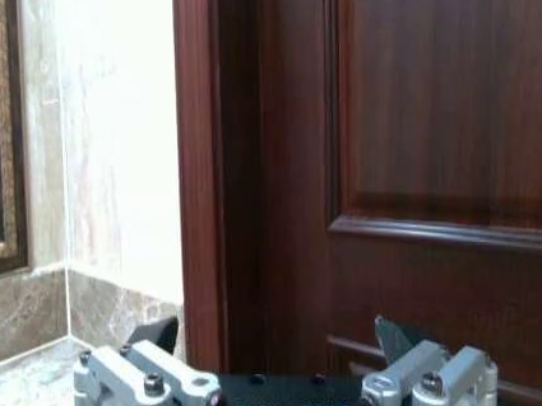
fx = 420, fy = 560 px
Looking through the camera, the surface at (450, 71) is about 511 mm away.
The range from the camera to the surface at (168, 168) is 675 mm.
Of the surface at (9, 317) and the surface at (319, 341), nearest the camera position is the surface at (319, 341).
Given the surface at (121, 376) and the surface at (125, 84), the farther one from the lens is the surface at (125, 84).
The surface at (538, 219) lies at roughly 470 mm from the camera.
